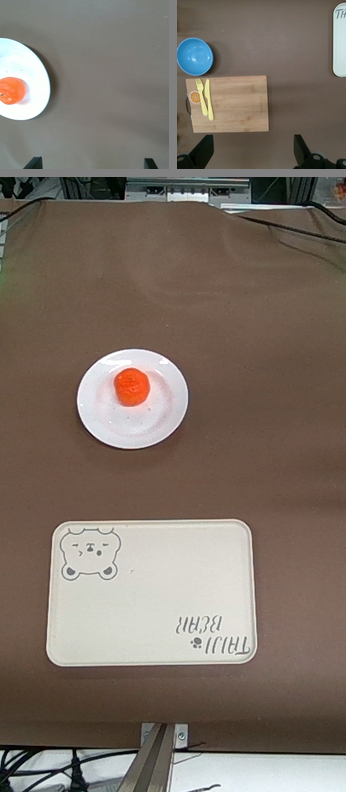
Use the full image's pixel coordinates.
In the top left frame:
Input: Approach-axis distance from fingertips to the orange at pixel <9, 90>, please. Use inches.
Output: 11.3
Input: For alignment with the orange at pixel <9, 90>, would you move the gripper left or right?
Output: left
